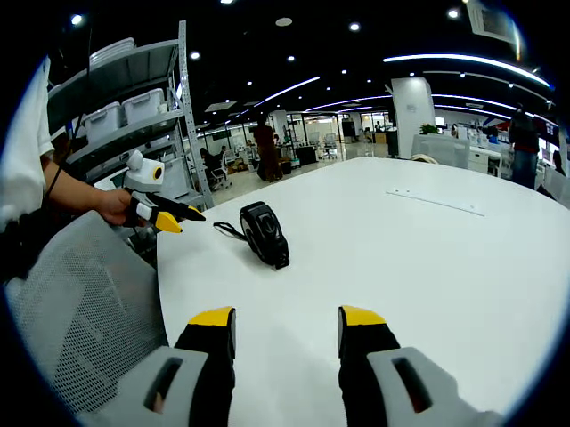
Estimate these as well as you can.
The camera is separated from the point at <415, 271> by 8.1 inches.
The distance from the camera to the point at <295, 134> comes out to 210.6 inches.
Seen from the camera, the point at <205, 135> lies further off than the point at <323, 341> by about 185.5 inches.
Measured from the camera, the point at <167, 240> is 17.5 inches away.
The estimated depth of the point at <206, 285> from the camera is 10.3 inches.
